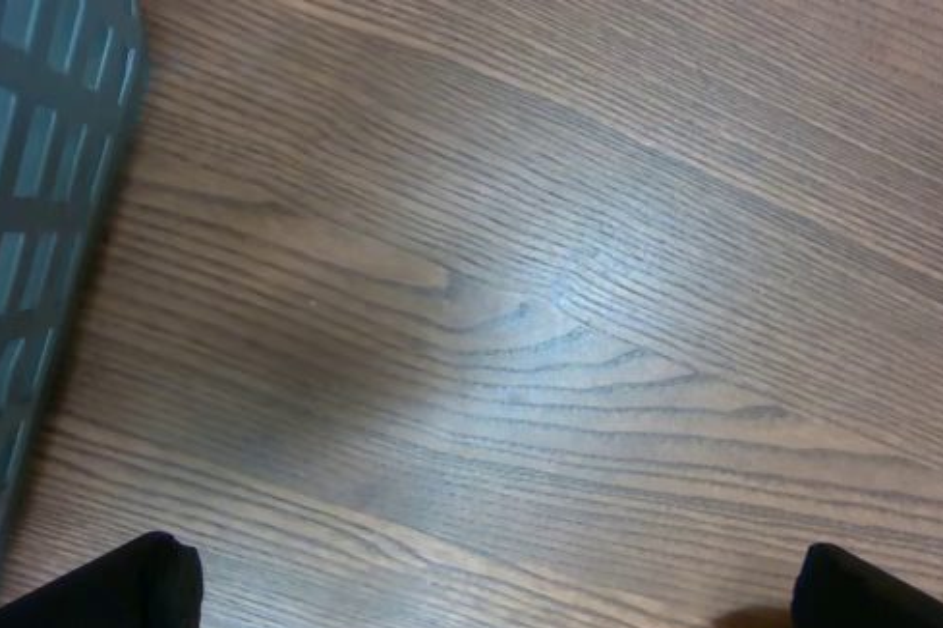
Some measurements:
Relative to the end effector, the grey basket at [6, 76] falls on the left.
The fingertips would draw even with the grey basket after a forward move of 4 in.
